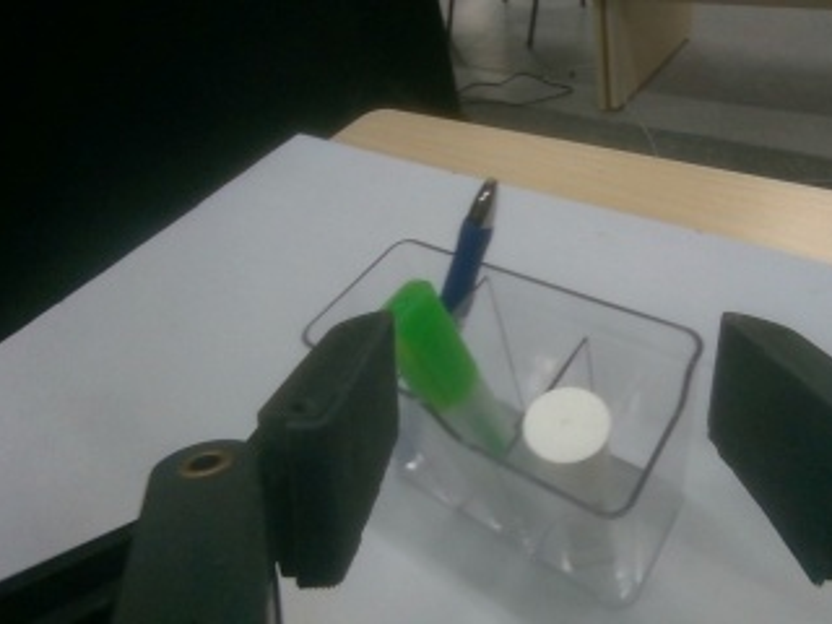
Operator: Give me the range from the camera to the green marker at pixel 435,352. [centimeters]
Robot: 18.1 cm, roughly.
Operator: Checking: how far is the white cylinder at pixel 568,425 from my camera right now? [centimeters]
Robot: Depth: 17.2 cm.
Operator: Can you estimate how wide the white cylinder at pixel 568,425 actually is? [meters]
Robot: Approximately 0.024 m.
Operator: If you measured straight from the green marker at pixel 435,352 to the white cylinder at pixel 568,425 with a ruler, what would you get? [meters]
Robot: Roughly 0.047 m in a straight line.
